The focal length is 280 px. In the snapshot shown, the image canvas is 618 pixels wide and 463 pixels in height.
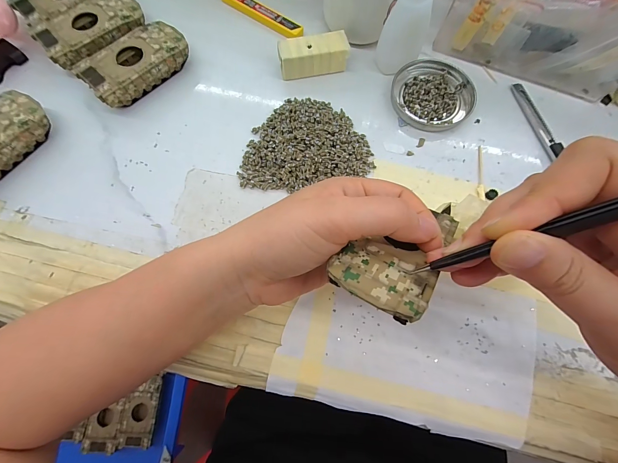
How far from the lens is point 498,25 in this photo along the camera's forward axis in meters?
0.26

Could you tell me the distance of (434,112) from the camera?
27.5 cm

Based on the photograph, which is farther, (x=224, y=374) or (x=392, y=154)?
(x=392, y=154)

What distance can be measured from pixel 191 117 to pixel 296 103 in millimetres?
102

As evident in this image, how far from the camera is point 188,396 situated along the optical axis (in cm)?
57.2

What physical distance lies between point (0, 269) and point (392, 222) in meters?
0.30

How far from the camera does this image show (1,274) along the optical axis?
0.23 m

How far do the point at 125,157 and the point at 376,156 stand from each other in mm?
230

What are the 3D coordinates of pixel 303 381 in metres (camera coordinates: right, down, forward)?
(-0.004, 0.109, 0.206)

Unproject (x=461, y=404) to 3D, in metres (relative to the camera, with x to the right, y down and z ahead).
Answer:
(0.108, 0.122, 0.200)

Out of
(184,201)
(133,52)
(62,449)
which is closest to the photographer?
(184,201)

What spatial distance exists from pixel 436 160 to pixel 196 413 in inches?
24.95

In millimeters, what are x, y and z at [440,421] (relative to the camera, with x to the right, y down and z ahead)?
(93, 134, 200)

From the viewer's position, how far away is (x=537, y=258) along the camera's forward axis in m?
0.10

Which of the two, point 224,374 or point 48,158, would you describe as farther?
point 48,158

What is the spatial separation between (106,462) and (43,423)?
365 millimetres

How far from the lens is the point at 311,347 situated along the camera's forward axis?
0.691 feet

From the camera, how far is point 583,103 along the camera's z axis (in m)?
0.29

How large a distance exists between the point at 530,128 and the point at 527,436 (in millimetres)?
262

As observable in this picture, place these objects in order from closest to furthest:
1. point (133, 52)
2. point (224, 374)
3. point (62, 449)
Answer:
point (224, 374), point (133, 52), point (62, 449)

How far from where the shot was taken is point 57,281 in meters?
0.22

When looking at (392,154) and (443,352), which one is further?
(392,154)

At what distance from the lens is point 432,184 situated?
0.838 ft
